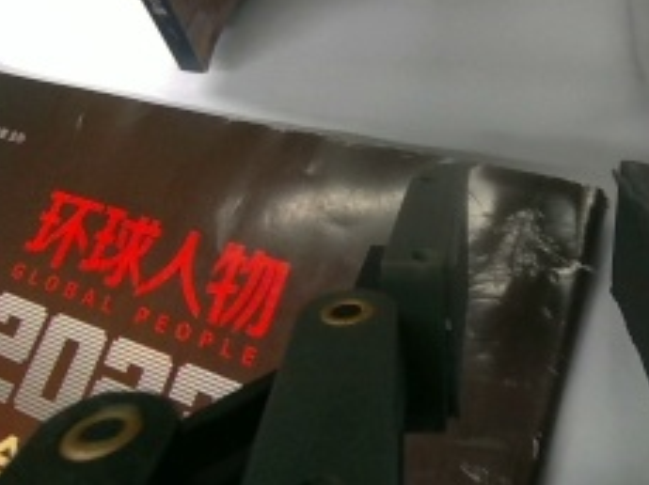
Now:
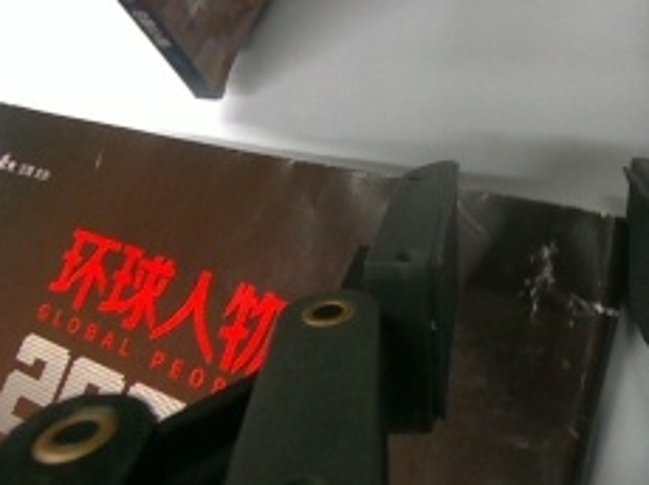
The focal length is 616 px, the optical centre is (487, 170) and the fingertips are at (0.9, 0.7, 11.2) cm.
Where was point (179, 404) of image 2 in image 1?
[166, 357]
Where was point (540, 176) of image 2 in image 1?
[519, 149]
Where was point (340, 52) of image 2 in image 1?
[324, 32]
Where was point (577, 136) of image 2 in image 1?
[550, 117]
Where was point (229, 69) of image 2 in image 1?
[215, 44]
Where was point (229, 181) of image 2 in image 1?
[218, 148]
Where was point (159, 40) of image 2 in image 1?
[156, 9]
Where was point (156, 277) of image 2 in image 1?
[141, 237]
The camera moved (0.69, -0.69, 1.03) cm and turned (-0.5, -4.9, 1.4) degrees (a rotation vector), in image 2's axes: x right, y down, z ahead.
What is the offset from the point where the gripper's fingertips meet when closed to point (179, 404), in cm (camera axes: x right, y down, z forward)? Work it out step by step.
Same point in image 1: (166, 357)
Lens distortion: small
Corrected for the turn = (166, 357) rotated by (0.5, 4.9, -1.4) degrees = (235, 351)
Parallax in x = 235 - 179 = 56 px
Pixels from centre = 235 - 487 = -252 px
Depth = (focal length · move right - pixels from centre · move ahead) / parallax = (616 · 0.69 - (-252) · 1.03) / 56 = (425.04 - (-259.56)) / 56 = 684.6 / 56 = 12.2 cm
Right of the camera = (x - centre x) · depth / focal length = (179 - 487) · 12.2 / 616 = -6.1 cm
Down from the camera = (y - centre y) · depth / focal length = (404 - 170) · 12.2 / 616 = 4.6 cm
Offset = (right, down, depth) - fingertips = (-6.1, 4.6, 12.2) - (0.9, 0.7, 11.2) = (-7.0, 3.9, 1.0) cm
Between the fingers? no
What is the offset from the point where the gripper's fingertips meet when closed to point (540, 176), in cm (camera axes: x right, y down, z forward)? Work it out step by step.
Same point in image 1: (519, 149)
Lens distortion: small
Corrected for the turn = (519, 149) rotated by (0.5, 4.9, -1.4) degrees = (572, 142)
Parallax in y = 142 - 176 = -34 px
Pixels from centre = 142 - 170 = -28 px
Depth = (focal length · move down - pixels from centre · move ahead) / parallax = (616 · (-0.69) - (-28) · 1.03) / (-34) = (-425.04 - (-28.84)) / (-34) = -396.2 / (-34) = 11.7 cm
Right of the camera = (x - centre x) · depth / focal length = (540 - 487) · 11.7 / 616 = 1.0 cm
Down from the camera = (y - centre y) · depth / focal length = (176 - 170) · 11.7 / 616 = 0.1 cm
Offset = (right, down, depth) - fingertips = (1.0, 0.1, 11.7) - (0.9, 0.7, 11.2) = (0.1, -0.6, 0.5) cm
Between the fingers? maybe
